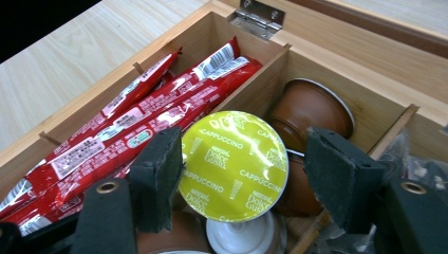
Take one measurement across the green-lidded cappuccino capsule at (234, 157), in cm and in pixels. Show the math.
True size ~ 5.2 cm
Edges: (230, 221), (237, 111)
Size in pixels = sqrt((237 - 230)**2 + (221 - 111)**2) = 110 px
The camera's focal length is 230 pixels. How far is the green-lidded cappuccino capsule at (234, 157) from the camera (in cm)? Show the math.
Depth = focal length * true size / size in pixels = 230 * 5.2 / 110 = 10.9 cm
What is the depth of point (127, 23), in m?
0.313
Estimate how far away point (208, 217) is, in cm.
9.4
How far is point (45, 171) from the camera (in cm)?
11.3
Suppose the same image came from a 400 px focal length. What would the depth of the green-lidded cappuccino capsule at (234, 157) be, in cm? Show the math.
Depth = focal length * true size / size in pixels = 400 * 5.2 / 110 = 18.9 cm
